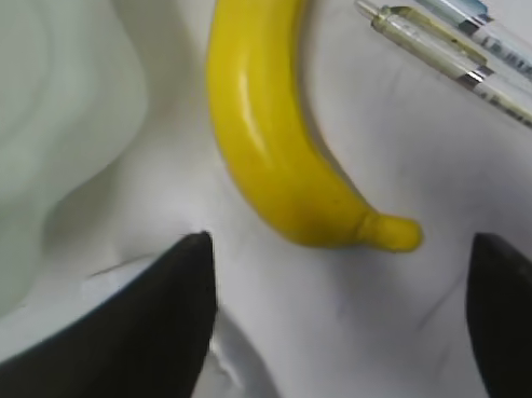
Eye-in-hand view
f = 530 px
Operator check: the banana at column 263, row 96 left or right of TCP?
Left.
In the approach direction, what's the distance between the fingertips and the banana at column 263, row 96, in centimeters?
8.7 centimeters.
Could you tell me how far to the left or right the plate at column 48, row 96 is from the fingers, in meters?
Left: 0.122 meters.
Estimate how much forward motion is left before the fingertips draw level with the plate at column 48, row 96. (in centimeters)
11.8 centimeters.
